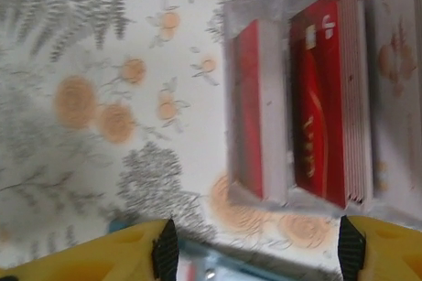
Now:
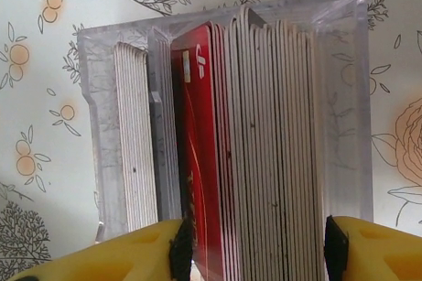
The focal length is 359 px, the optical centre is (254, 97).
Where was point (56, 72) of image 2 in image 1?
[200, 34]
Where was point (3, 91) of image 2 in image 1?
[152, 49]
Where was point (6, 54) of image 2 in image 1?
[159, 20]
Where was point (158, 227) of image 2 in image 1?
on the gripper
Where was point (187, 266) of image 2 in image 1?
on the gripper
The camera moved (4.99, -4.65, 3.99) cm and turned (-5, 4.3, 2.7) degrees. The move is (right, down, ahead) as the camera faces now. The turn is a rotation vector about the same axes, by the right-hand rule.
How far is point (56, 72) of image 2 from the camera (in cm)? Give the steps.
Match in image 1: (200, 34)
Lens distortion: small
Without the rotation = (200, 34) rotated by (5, -4.3, -2.7) degrees = (167, 3)
Parallax in x = 167 - 56 = 111 px
Pixels from centre = 167 - 254 = -87 px
Depth = (focal length * move right - pixels from centre * move ahead) / parallax = (359 * 4.99 - (-87) * 3.99) / 111 = (1791.41 - (-347.13)) / 111 = 2138.54 / 111 = 19.3 cm
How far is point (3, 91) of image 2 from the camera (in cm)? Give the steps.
Match in image 1: (152, 49)
Lens distortion: small
Without the rotation = (152, 49) rotated by (5, -4.3, -2.7) degrees = (117, 21)
Parallax in x = 117 - 3 = 114 px
Pixels from centre = 117 - 254 = -137 px
Depth = (focal length * move right - pixels from centre * move ahead) / parallax = (359 * 4.99 - (-137) * 3.99) / 114 = (1791.41 - (-546.63)) / 114 = 2338.04 / 114 = 20.5 cm
